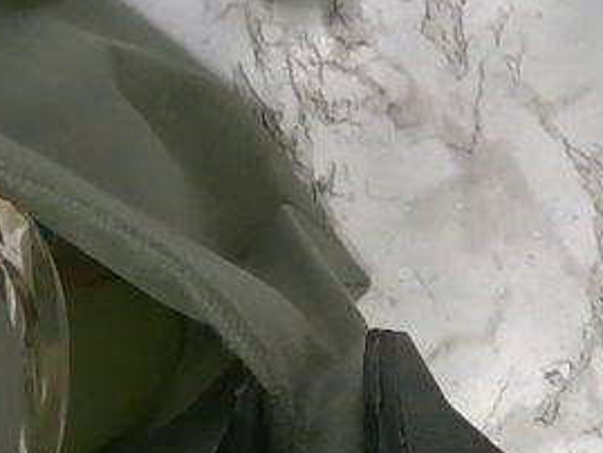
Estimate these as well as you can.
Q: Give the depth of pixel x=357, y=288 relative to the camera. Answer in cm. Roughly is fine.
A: 38 centimetres
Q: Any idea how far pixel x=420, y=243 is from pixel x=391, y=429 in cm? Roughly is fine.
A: 29 centimetres
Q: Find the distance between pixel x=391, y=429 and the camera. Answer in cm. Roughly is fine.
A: 10 centimetres
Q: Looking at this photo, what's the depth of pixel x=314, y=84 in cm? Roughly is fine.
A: 39 centimetres
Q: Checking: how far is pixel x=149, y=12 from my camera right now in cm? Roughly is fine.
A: 41 centimetres
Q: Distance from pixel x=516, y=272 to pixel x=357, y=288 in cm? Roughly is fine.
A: 7 centimetres
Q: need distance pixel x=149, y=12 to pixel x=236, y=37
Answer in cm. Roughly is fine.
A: 4 centimetres
